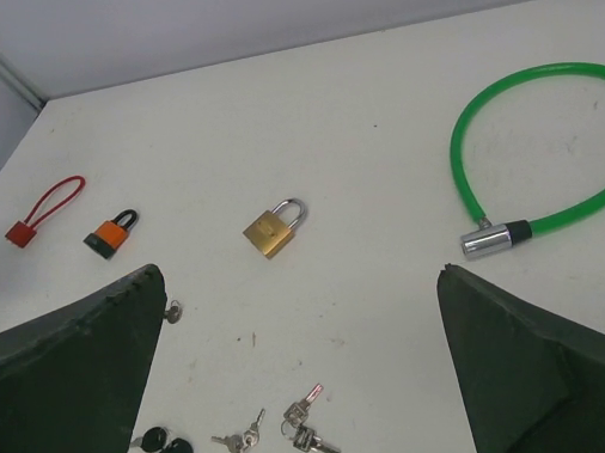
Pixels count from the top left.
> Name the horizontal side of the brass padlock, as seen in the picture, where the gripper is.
right
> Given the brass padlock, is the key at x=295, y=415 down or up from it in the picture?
down
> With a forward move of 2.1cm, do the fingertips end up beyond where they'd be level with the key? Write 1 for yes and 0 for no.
0
